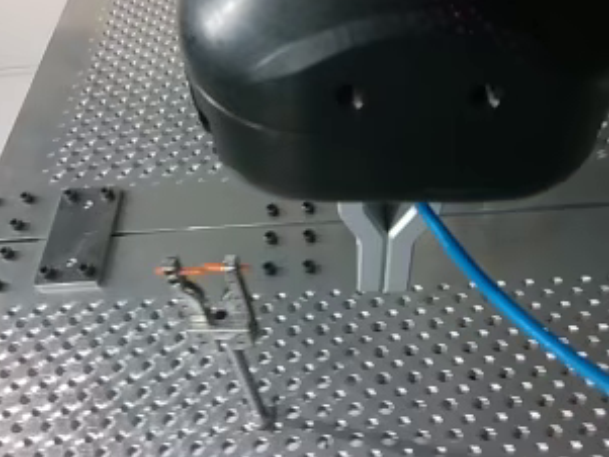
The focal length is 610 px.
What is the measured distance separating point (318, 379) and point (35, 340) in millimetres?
207

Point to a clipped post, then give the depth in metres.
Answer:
[235, 300], 0.284 metres

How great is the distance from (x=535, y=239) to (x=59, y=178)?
0.405 m

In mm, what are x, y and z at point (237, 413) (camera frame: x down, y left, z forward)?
(120, 43, 397)

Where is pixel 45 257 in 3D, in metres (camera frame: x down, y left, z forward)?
(0.023, 0.201, 0.492)

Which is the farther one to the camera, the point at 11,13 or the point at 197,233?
the point at 11,13

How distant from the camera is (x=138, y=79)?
638mm

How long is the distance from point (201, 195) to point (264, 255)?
0.291ft

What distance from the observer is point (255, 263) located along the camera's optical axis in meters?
0.473

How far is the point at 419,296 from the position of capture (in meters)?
0.438

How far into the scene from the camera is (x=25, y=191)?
54.9cm

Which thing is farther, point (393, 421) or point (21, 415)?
point (21, 415)

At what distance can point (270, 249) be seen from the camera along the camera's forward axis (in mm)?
480

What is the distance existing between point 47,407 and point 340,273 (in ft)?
0.719

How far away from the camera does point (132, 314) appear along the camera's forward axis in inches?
18.02

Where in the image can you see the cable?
[549, 338]

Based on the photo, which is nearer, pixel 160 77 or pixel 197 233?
pixel 197 233

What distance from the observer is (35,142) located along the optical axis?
59.0 cm

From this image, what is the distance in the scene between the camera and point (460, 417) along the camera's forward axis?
14.86 inches
